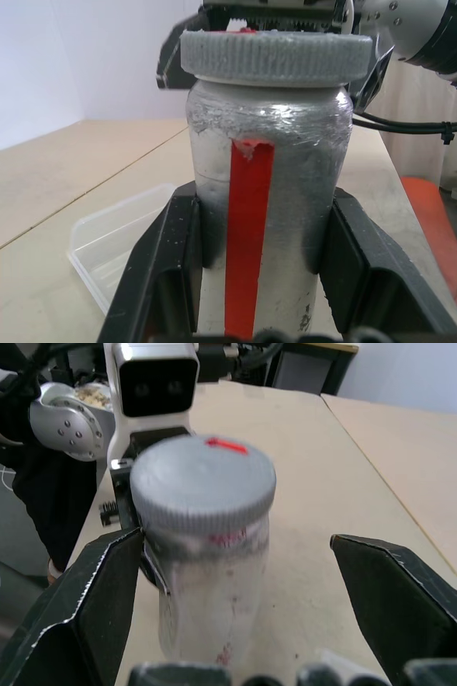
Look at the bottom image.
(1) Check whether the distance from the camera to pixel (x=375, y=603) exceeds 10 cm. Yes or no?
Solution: no
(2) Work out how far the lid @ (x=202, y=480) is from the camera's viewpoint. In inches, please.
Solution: 4.0 in
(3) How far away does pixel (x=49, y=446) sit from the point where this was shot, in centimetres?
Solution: 26.6 cm
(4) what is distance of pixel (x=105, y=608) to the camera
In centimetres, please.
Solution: 6.7 cm
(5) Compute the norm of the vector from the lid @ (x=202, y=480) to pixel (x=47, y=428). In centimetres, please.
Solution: 21.5 cm
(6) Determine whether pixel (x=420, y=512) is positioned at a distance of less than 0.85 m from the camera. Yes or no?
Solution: yes
